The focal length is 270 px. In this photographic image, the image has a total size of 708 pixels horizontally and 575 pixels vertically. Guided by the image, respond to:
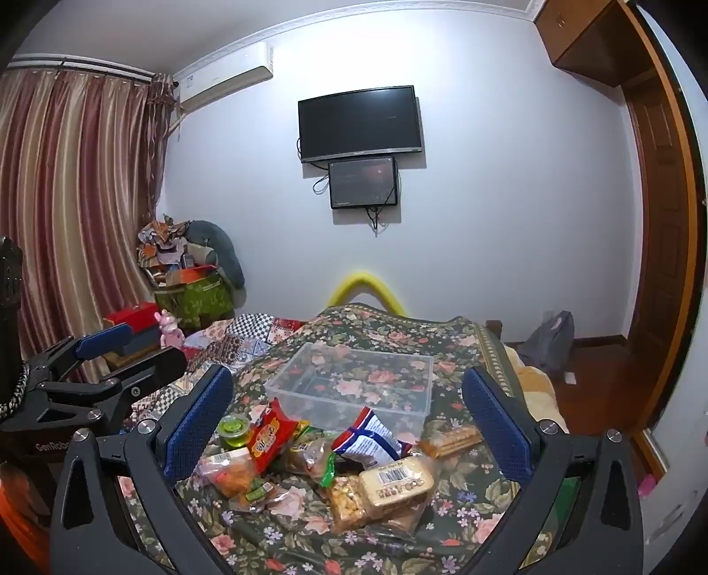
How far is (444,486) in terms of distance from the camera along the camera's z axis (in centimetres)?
27.5

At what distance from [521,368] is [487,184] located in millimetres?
1234

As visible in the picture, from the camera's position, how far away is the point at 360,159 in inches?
56.02

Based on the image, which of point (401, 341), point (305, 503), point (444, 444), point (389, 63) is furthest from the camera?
point (389, 63)

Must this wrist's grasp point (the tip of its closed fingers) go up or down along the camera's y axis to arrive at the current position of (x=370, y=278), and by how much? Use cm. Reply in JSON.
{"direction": "up", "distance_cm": 12.5}

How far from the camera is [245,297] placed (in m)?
1.95

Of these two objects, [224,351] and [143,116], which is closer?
[224,351]

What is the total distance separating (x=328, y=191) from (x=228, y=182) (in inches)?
30.11

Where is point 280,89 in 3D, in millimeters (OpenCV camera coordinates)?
(-446, -1398, 1456)

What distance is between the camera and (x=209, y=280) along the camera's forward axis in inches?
66.55

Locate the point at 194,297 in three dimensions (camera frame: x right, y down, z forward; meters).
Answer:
(-0.951, 0.029, 1.541)

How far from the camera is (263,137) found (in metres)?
1.58

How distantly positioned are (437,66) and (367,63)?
17.68 inches

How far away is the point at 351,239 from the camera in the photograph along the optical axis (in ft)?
5.40

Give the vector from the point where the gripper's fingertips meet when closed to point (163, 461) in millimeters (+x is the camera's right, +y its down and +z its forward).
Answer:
(-58, 16, -71)

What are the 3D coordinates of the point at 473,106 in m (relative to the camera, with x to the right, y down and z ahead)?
(0.759, -1.111, 1.218)

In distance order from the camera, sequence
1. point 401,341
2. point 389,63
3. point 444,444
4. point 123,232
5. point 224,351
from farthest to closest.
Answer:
point 123,232 → point 389,63 → point 224,351 → point 401,341 → point 444,444

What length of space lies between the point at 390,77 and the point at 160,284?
2.00 metres

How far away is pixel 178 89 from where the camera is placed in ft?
5.13

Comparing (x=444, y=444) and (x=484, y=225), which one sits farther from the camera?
(x=484, y=225)

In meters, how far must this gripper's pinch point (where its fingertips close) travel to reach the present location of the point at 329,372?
0.45

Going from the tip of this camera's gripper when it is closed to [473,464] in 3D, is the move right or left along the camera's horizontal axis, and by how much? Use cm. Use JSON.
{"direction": "right", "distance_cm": 17.9}

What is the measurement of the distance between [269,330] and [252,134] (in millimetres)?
1373

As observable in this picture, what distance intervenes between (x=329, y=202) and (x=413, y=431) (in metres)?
1.48

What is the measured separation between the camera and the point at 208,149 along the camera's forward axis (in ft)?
5.56

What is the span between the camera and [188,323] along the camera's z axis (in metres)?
1.57
